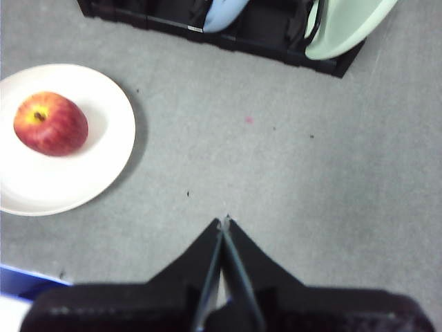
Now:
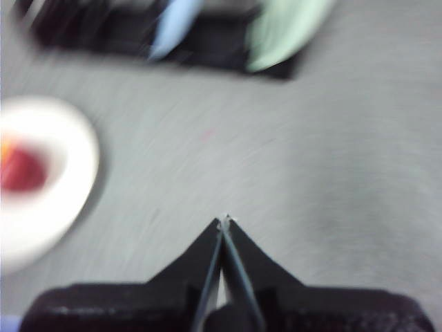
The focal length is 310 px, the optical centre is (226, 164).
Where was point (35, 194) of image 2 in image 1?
[73, 157]
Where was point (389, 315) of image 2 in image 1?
on the gripper
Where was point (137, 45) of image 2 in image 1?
[186, 20]
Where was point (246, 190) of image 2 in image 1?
[278, 184]
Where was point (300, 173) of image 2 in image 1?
[336, 174]
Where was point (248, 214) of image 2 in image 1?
[277, 208]
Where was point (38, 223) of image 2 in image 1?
[73, 186]
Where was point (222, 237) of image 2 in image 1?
on the gripper
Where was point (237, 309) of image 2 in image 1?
on the gripper
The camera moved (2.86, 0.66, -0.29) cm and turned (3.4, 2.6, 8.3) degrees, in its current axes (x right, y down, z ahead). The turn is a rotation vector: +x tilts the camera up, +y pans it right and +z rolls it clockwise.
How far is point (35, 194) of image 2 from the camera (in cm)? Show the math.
Match in image 1: (73, 157)
Lens distortion: small
With the camera's turn undone = (73, 157) rotated by (-3.4, -2.6, -8.3) degrees = (57, 199)
Disparity in x = 57 - 35 = 22 px
Pixels from centre = 57 - 226 = -169 px
Depth = (focal length * move right - pixels from centre * move ahead) / disparity = (310 * 2.86 - (-169) * (-0.29)) / 22 = (886.6 - 49.01) / 22 = 837.59 / 22 = 38.1 cm
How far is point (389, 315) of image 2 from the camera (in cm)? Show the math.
Match in image 1: it moves with the camera, so can't triangulate
Depth ~ 5.4 cm
